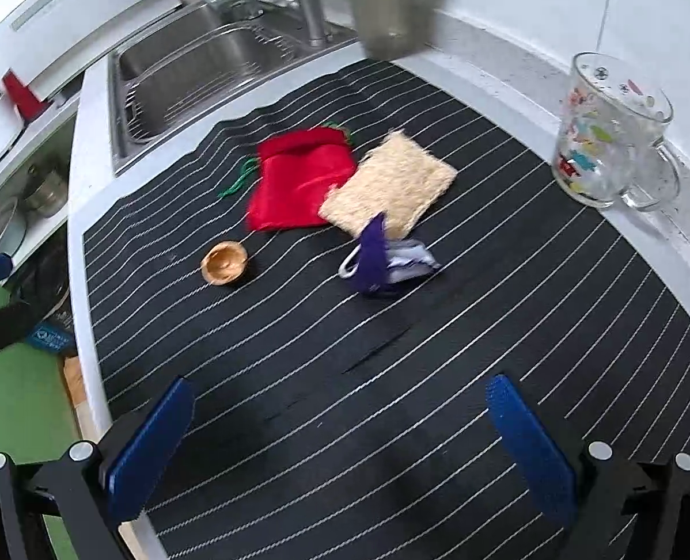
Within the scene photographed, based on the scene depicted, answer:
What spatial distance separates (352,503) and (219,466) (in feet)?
0.307

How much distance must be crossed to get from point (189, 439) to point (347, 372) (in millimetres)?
126

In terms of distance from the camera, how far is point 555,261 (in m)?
0.234

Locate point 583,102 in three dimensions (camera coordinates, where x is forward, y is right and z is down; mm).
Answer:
(180, 165, -122)

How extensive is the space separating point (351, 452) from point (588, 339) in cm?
17.9

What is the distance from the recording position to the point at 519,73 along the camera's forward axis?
0.997ft

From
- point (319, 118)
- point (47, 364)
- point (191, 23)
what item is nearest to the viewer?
point (319, 118)

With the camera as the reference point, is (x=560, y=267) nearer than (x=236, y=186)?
Yes

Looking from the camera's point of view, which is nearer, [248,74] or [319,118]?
[319,118]

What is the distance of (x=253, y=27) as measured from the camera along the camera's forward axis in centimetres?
54.0

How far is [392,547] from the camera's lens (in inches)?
6.64

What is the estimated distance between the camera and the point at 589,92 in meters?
0.171

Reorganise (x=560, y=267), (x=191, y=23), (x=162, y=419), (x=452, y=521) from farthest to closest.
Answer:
(x=191, y=23)
(x=560, y=267)
(x=452, y=521)
(x=162, y=419)

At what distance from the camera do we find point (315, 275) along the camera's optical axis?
0.257 m

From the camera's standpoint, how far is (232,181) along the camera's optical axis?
31.8cm

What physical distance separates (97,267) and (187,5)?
3.214 ft

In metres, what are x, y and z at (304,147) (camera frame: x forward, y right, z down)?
(0.298, -0.036, -0.117)

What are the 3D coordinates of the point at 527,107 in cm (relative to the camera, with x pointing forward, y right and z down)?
(31.1, 19.6, -18.4)

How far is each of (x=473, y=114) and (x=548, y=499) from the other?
0.346 m

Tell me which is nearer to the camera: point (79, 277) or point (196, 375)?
point (196, 375)

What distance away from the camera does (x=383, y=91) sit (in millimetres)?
351

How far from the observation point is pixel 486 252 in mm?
248

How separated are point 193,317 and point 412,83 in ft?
1.096
